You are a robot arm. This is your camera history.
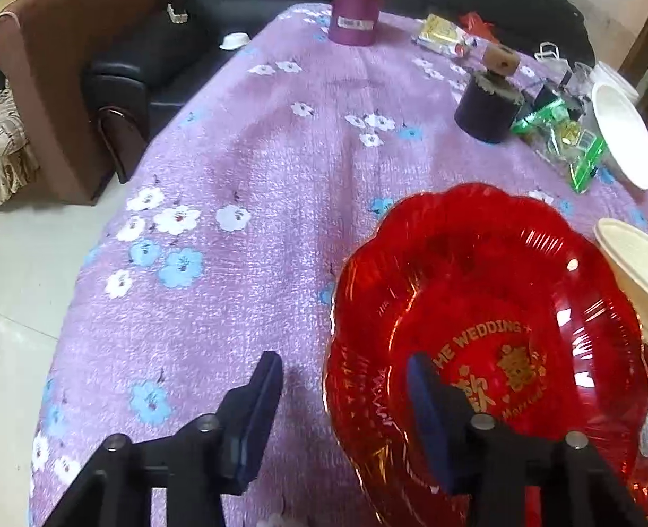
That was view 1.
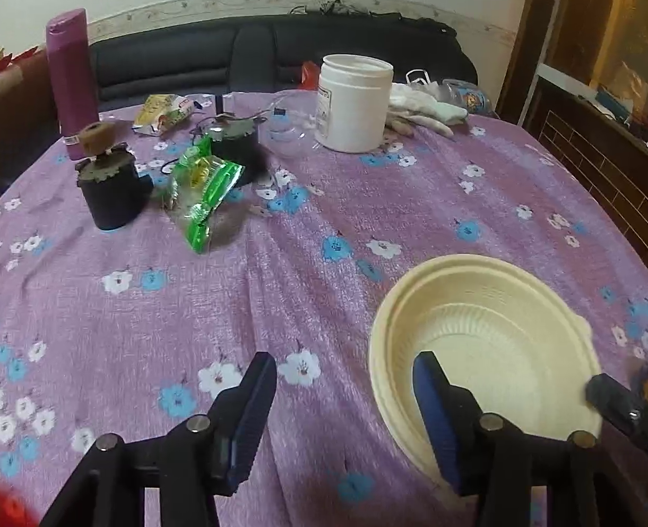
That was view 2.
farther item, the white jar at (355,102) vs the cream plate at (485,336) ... the white jar
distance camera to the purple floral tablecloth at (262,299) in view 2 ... 21.4 centimetres
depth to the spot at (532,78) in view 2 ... 112.9 centimetres
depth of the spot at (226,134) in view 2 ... 27.8 centimetres
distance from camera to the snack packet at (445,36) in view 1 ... 33.3 centimetres
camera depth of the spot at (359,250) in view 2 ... 24.5 centimetres
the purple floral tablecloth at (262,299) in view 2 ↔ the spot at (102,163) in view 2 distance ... 20.2 centimetres
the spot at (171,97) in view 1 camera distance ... 77.6 centimetres
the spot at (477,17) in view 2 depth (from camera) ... 117.0 centimetres
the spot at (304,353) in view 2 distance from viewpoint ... 19.0 centimetres
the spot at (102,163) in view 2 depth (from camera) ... 23.9 centimetres
